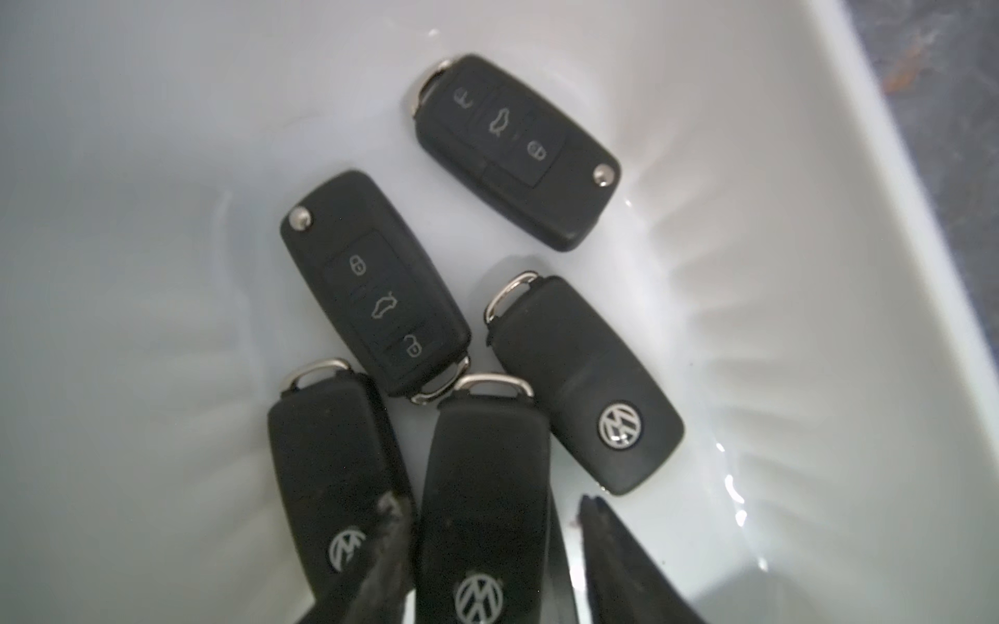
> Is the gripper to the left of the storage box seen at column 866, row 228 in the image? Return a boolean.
true
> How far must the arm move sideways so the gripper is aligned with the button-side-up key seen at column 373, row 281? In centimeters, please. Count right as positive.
-3.5
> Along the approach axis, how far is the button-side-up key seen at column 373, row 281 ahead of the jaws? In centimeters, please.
3.2
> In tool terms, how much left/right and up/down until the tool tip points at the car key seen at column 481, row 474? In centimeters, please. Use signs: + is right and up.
-0.4, 1.2
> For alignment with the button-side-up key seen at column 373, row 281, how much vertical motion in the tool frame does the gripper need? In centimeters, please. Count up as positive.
5.1
